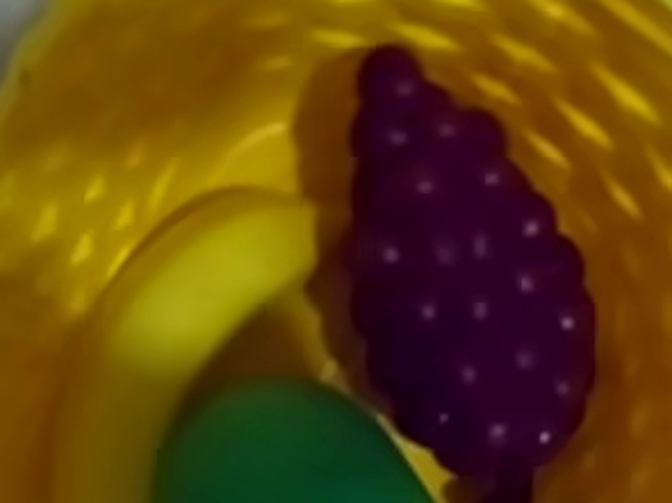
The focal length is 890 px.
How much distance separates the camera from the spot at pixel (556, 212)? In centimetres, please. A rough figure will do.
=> 24 cm
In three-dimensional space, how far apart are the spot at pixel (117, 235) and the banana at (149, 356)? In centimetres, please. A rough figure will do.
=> 3 cm
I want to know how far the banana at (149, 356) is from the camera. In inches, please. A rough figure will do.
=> 9 in
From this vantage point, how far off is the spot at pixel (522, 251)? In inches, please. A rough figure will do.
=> 9 in
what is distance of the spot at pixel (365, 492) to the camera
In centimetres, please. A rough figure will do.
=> 20 cm
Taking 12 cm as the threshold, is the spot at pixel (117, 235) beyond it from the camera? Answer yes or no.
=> yes
